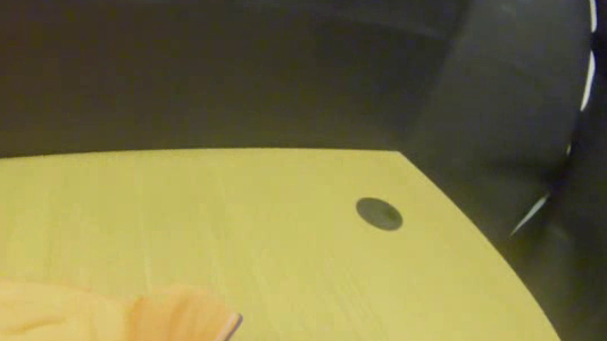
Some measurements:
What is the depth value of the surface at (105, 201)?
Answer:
27.5 centimeters
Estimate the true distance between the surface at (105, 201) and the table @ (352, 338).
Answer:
23.7 centimeters
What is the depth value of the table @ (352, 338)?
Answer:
23.0 centimeters
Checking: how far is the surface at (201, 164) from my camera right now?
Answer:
36.3 centimeters
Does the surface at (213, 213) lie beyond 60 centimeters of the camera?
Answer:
nope
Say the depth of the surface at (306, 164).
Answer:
41.7 centimeters
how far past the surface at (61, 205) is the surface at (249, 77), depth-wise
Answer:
10.5 centimeters
